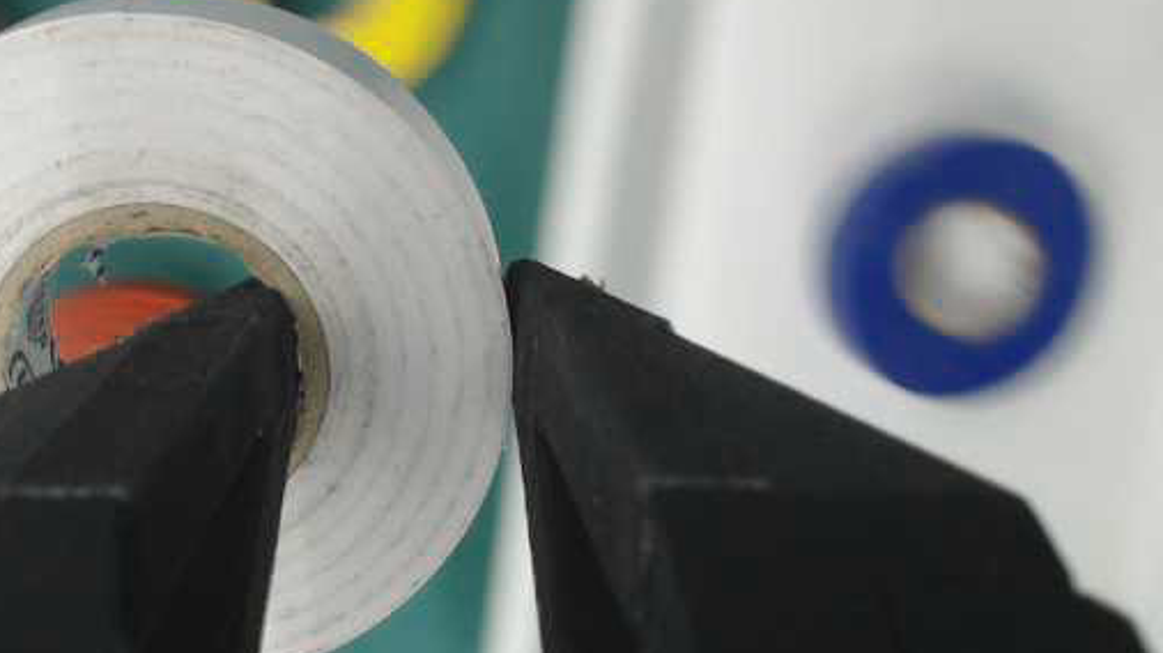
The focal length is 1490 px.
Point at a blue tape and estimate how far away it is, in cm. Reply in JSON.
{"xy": [1012, 178], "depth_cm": 40.4}
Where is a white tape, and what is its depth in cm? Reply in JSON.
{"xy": [221, 109], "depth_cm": 13.5}
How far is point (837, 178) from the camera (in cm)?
41.9
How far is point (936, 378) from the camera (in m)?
0.41
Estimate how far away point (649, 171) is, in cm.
41.1
